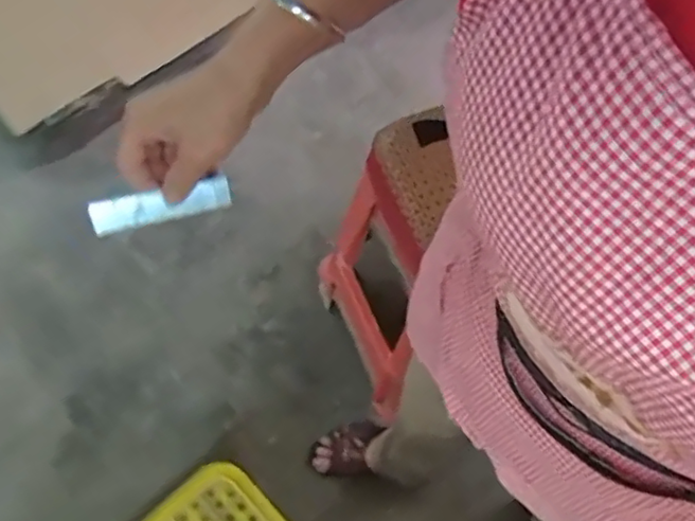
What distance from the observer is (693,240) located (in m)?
0.184

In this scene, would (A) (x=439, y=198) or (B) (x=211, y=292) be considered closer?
(A) (x=439, y=198)

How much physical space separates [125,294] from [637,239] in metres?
1.224

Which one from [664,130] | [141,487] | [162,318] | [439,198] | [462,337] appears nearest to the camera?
[664,130]

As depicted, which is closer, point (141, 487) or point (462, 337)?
point (462, 337)

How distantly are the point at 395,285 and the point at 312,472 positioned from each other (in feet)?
1.428

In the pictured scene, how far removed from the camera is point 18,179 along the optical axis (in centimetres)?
141.5

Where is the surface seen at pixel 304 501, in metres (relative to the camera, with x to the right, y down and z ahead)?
(-0.080, 0.451, 1.196)

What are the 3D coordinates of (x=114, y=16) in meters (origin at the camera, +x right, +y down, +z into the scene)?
(-0.735, -0.772, 2.021)

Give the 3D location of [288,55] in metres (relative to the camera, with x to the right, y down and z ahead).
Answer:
(-0.039, -0.138, 0.429)

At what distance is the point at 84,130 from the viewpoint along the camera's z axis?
151.4 cm

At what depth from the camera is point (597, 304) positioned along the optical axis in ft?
0.697

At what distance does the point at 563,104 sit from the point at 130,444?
1.190 metres

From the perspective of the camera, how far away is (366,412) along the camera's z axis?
1.292 meters

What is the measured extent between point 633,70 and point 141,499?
1220 mm

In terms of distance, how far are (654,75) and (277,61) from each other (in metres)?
0.301

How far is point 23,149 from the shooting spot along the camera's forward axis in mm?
1440

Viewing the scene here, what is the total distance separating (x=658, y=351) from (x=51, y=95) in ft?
7.429

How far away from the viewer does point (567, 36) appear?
0.639 ft

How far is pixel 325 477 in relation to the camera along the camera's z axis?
4.012ft

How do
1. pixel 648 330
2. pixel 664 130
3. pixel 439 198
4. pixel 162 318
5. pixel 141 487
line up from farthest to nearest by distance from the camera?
pixel 162 318 → pixel 141 487 → pixel 439 198 → pixel 648 330 → pixel 664 130

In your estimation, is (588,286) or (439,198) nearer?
(588,286)

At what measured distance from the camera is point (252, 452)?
1254 millimetres
